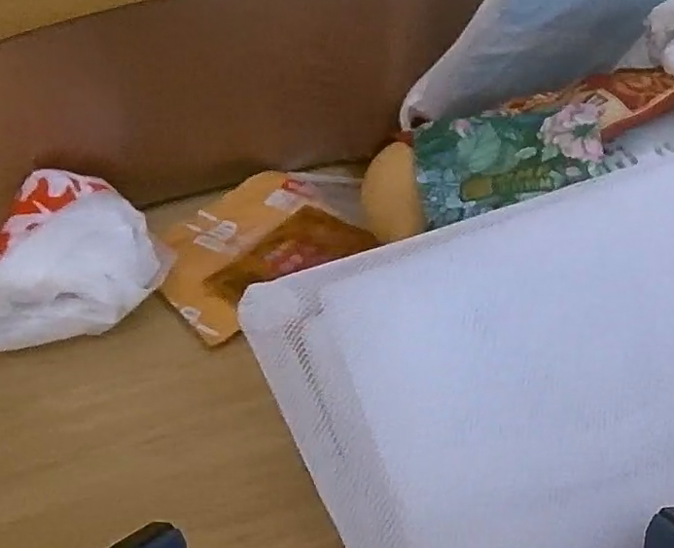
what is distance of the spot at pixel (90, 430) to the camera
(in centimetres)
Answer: I'd estimate 21 centimetres.
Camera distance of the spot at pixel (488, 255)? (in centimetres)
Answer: That's 17 centimetres.
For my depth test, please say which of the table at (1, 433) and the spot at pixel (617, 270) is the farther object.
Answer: The table at (1, 433).
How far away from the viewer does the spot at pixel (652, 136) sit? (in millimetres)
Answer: Estimated at 219 millimetres.
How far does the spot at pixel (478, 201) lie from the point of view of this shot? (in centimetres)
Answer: Roughly 21 centimetres.
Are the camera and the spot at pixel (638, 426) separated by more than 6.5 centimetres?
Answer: yes
